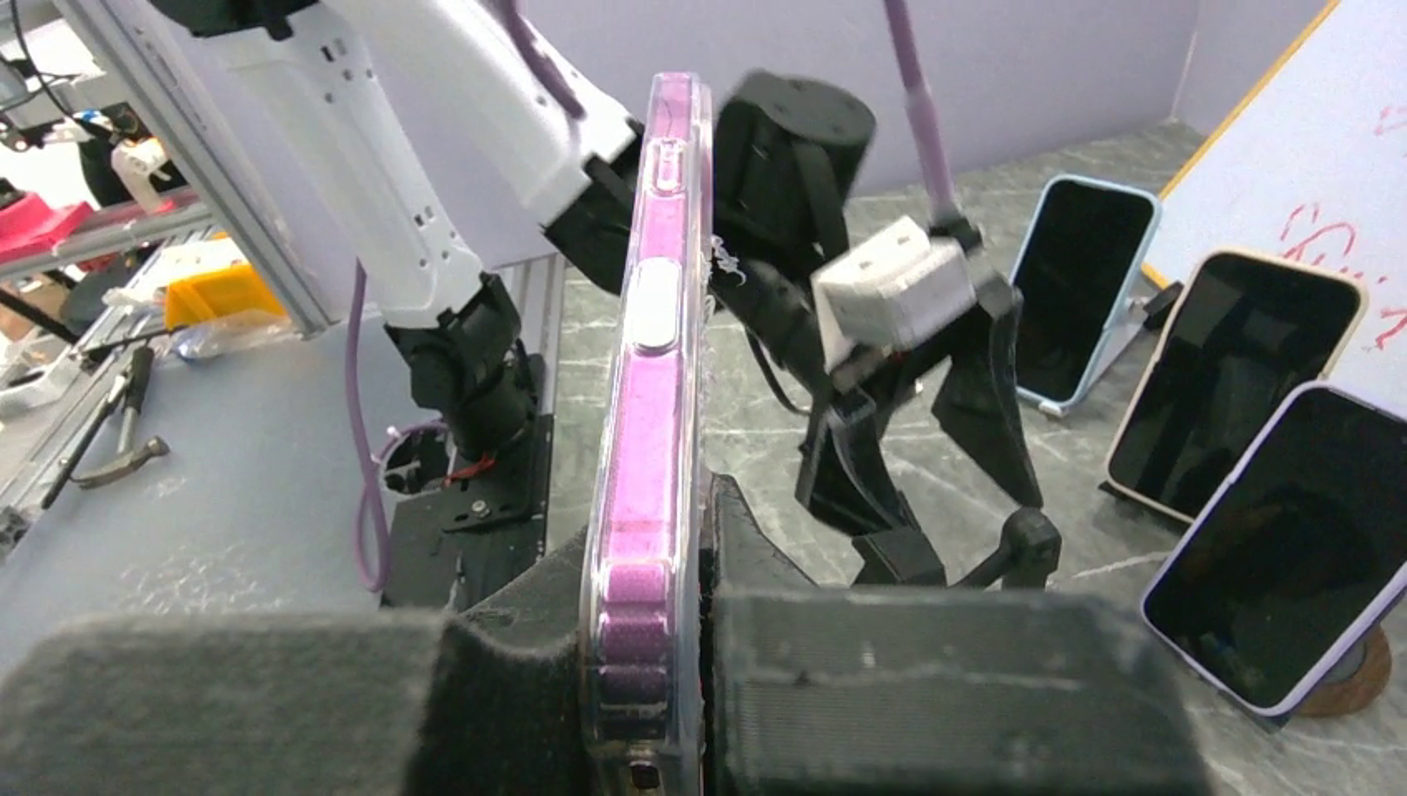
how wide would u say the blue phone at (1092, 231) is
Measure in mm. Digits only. 78
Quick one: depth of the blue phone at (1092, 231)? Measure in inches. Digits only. 19
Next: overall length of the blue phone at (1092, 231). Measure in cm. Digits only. 15
